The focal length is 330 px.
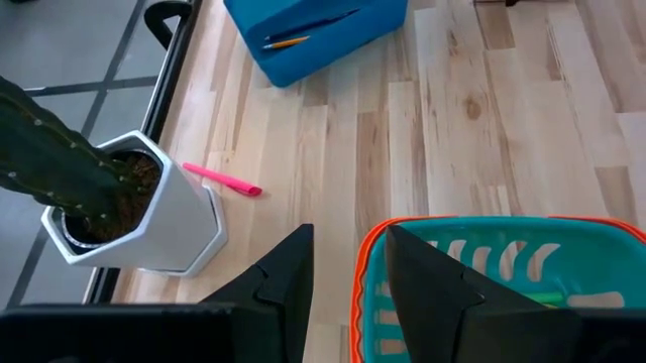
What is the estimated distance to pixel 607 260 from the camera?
0.882 ft

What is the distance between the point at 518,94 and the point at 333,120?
245 mm

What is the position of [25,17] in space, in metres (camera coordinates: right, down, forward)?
(-2.363, -1.318, 2.563)

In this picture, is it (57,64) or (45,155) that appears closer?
(45,155)

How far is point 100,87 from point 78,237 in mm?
2158

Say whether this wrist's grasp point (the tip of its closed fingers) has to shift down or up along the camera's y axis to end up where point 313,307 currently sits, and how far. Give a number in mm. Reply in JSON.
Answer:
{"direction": "down", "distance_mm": 119}

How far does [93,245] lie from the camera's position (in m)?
0.31

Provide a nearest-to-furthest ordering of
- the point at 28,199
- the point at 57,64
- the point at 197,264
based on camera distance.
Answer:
the point at 197,264, the point at 28,199, the point at 57,64

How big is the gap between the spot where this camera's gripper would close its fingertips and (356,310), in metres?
0.20

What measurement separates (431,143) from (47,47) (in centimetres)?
300.6

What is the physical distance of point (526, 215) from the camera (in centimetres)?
35.9

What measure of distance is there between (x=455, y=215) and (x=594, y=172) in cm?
15.9

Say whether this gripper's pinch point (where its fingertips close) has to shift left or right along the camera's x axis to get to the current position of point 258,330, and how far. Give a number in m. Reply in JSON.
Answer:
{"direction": "left", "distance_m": 0.019}

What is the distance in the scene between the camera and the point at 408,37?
0.50 metres

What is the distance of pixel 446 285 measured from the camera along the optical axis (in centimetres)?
6.7

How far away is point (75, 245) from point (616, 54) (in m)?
0.66

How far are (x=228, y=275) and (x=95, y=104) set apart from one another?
2100mm

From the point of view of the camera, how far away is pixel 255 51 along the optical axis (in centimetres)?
47.5

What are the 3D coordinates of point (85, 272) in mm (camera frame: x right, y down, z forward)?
(-1086, 401, 1465)

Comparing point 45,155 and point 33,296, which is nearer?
point 45,155

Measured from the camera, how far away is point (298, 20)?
0.57 m

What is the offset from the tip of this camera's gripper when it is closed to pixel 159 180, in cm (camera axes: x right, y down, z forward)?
(-16.9, -2.2, 20.4)

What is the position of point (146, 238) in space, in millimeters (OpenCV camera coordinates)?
(-168, 51, 306)

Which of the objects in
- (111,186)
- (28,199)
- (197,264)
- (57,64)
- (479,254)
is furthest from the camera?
(57,64)

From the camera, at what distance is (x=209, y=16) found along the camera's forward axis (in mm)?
631

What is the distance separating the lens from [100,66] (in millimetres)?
2113
